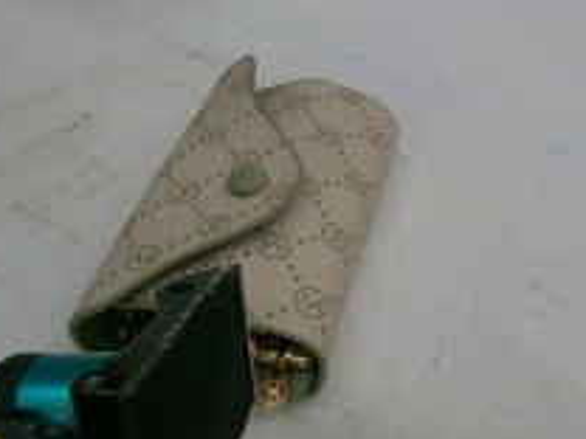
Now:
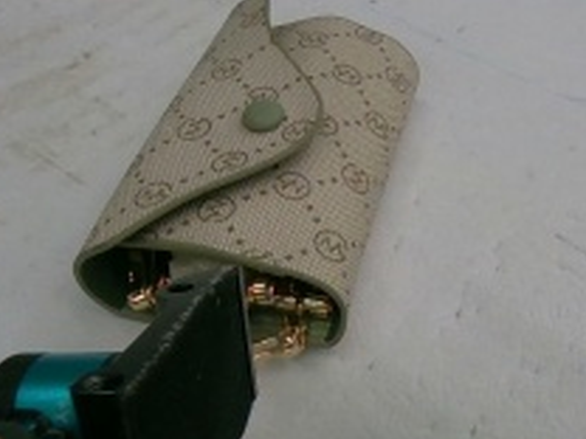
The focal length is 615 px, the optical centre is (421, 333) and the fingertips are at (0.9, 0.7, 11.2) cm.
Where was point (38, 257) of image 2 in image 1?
[35, 314]
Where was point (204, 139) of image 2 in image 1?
[191, 203]
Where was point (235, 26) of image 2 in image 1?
[223, 91]
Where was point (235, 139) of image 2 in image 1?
[220, 203]
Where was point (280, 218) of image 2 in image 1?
[262, 277]
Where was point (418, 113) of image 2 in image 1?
[399, 168]
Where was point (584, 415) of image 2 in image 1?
out of view
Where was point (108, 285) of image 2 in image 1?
[101, 342]
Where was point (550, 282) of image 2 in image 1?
[523, 329]
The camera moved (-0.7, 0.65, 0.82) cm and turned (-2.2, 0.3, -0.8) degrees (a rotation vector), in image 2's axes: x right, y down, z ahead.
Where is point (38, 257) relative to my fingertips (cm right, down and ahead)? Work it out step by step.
Same point in image 1: (35, 314)
Lens distortion: small
Without the rotation = (35, 314) rotated by (2.2, -0.3, 0.8) degrees = (30, 285)
Shift in y = 285 - 257 = 28 px
Pixels from centre = 285 - 333 = -48 px
Depth = (focal length · move down - pixels from centre · move ahead) / shift = (615 · 0.65 - (-48) · 0.82) / 28 = (399.75 - (-39.36)) / 28 = 439.11 / 28 = 15.7 cm
Right of the camera = (x - centre x) · depth / focal length = (38 - 421) · 15.7 / 615 = -9.8 cm
Down from the camera = (y - centre y) · depth / focal length = (257 - 333) · 15.7 / 615 = -1.9 cm
Offset = (right, down, depth) - fingertips = (-9.8, -1.9, 15.7) - (0.9, 0.7, 11.2) = (-10.7, -2.6, 4.5) cm
Between the fingers? no
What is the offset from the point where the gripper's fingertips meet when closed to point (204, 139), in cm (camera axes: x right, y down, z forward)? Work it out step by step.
Same point in image 1: (191, 203)
Lens distortion: small
Without the rotation = (191, 203) rotated by (2.2, -0.3, 0.8) degrees = (187, 175)
Shift in y = 175 - 139 = 36 px
Pixels from centre = 175 - 333 = -158 px
Depth = (focal length · move down - pixels from centre · move ahead) / shift = (615 · 0.65 - (-158) · 0.82) / 36 = (399.75 - (-129.56)) / 36 = 529.31 / 36 = 14.7 cm
Right of the camera = (x - centre x) · depth / focal length = (204 - 421) · 14.7 / 615 = -5.2 cm
Down from the camera = (y - centre y) · depth / focal length = (139 - 333) · 14.7 / 615 = -4.6 cm
Offset = (right, down, depth) - fingertips = (-5.2, -4.6, 14.7) - (0.9, 0.7, 11.2) = (-6.1, -5.3, 3.5) cm
Between the fingers? no
